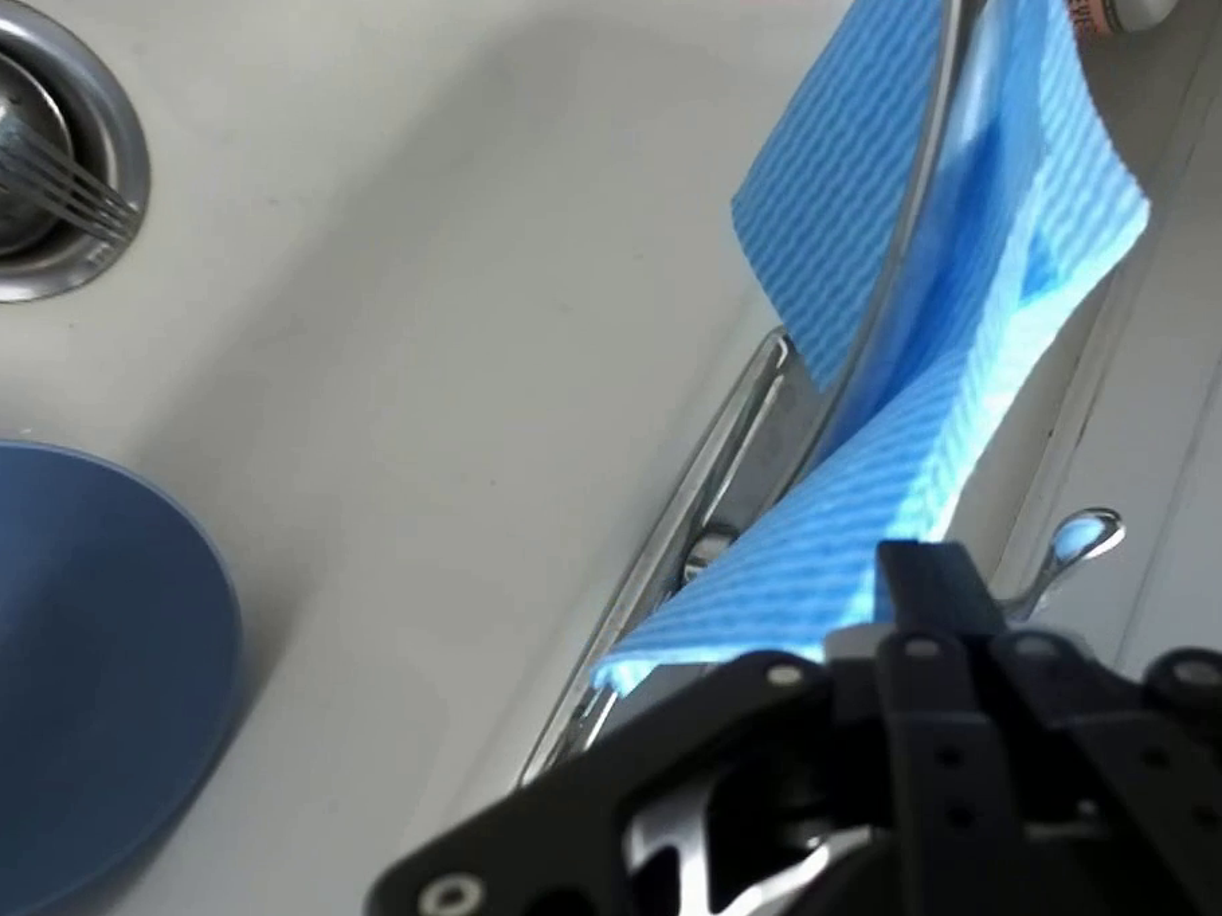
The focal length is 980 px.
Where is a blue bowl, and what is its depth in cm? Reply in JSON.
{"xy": [43, 672], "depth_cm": 39.0}
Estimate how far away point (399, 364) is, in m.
0.476
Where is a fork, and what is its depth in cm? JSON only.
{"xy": [35, 167], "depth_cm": 38.7}
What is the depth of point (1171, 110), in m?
0.615
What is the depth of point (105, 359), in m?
0.414
